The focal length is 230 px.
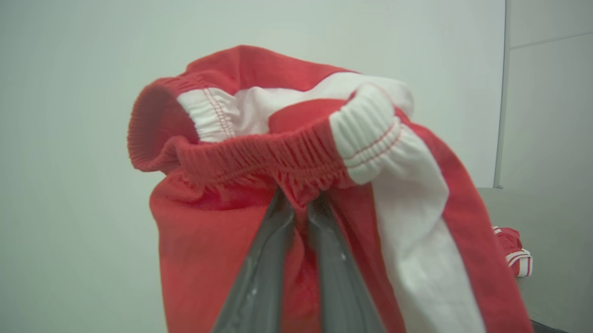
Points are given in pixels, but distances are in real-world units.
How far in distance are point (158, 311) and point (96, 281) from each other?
161mm

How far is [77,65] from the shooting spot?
38.4cm

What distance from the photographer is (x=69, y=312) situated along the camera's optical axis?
44.6 cm

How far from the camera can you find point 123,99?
432 millimetres

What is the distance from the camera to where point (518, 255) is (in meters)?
0.43

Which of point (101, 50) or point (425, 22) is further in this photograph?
point (425, 22)

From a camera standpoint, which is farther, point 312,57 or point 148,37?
point 312,57

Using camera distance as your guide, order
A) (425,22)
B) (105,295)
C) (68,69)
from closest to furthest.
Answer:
(68,69) → (105,295) → (425,22)

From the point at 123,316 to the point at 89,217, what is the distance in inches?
10.10

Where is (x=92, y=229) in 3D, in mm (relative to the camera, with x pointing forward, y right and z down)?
(448, -432, 110)

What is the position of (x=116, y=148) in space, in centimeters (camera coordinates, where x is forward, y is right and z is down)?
(44.6, -37.5, -5.9)

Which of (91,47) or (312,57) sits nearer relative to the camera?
(91,47)

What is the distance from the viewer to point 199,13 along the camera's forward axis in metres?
0.47

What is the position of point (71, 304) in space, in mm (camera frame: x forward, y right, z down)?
(445, -491, 276)

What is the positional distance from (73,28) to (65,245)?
1.376ft

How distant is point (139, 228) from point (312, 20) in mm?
670

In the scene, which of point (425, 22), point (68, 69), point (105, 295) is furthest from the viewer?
point (425, 22)

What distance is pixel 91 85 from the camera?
40.1 centimetres

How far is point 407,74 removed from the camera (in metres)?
0.79

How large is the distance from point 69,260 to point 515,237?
0.96m

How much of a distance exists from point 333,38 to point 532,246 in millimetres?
778

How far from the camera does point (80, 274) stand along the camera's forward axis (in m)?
0.45

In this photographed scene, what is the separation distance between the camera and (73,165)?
41.5cm
